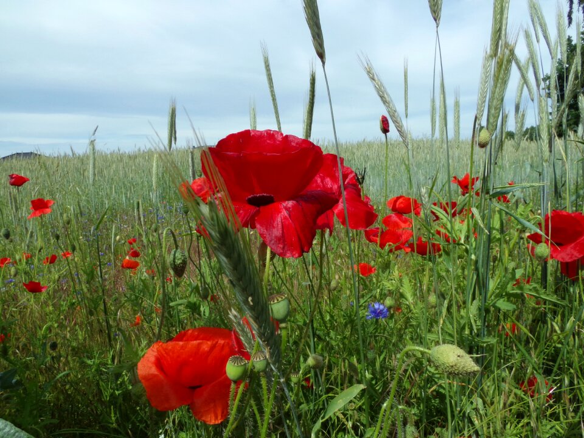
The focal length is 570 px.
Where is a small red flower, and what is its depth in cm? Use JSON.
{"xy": [191, 372], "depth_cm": 28.1}
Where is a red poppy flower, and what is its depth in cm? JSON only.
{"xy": [273, 186], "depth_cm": 29.4}
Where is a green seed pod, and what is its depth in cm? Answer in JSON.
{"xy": [453, 360], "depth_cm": 23.6}
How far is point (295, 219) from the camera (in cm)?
26.8
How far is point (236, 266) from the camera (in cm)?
20.7
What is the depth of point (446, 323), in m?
0.352
